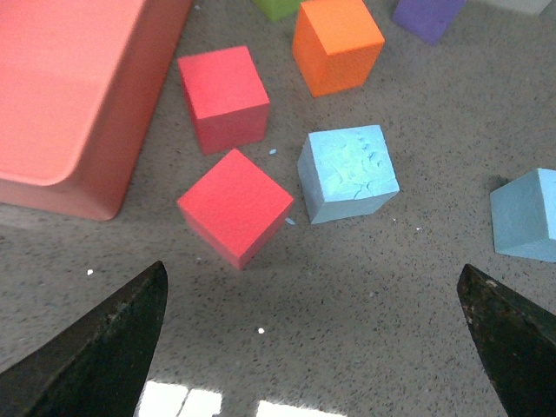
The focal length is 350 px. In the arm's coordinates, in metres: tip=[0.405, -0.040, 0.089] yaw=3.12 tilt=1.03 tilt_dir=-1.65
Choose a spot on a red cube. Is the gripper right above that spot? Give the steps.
Red cube: pixel (227, 99)
Where the gripper would land: (259, 358)
Offset right in the image ≈ -0.039 m
Offset up in the image ≈ 0.178 m
Image right, in the arm's axes = (cos(yaw), sin(yaw)) = (cos(3.12), sin(3.12)) = (-1.000, 0.022)
Image up, in the arm's axes = (-sin(yaw), cos(yaw)) = (-0.022, -1.000)
Move = offset right × image right + offset up × image up = -0.039 × (-1.000, 0.022) + 0.178 × (-0.022, -1.000) = (0.035, -0.179) m
Target = tip + move = (0.405, -0.040) + (0.035, -0.179) = (0.440, -0.219) m
Length of the move = √(0.035² + (-0.179)²) = 0.182 m
Lined up (within 0.02 m)? 0.182 ≥ 0.02, so no
